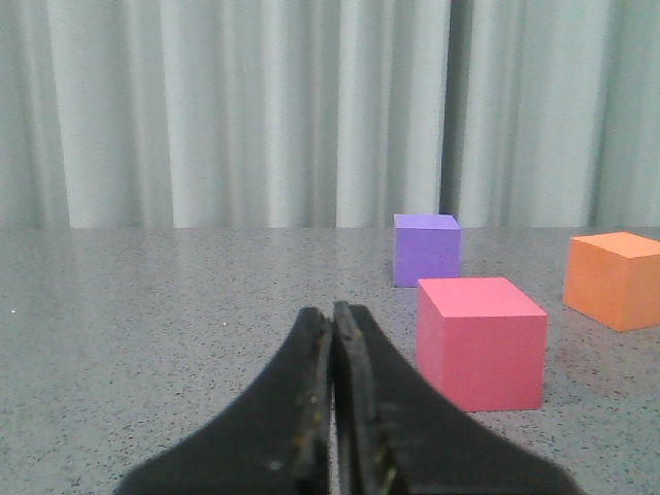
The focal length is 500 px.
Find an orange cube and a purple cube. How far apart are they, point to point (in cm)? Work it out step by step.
Orange cube: pixel (613, 268), depth ≈ 40.0 cm
Purple cube: pixel (427, 239), depth ≈ 47.9 cm
Offset in the image plane ≈ 13.1 cm
Depth offset = 47.9 - 40.0 = 7.9 cm
Total distance = sqrt(offset in the image plane^2 + depth offset^2) = sqrt(13.1^2 + 7.9^2) = 15.3 cm
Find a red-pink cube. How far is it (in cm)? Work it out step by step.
Pixel: (480, 345)
Edges: (481, 277), (481, 409)
Span in the image = 409 - 277 = 132 px
Real span ≈ 8.2 cm
Depth = focal length * real span / span in the image = 500 * 8.2 / 132 = 31.1 cm
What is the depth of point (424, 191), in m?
0.715
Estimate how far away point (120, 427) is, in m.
0.285
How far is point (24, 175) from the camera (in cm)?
72.0
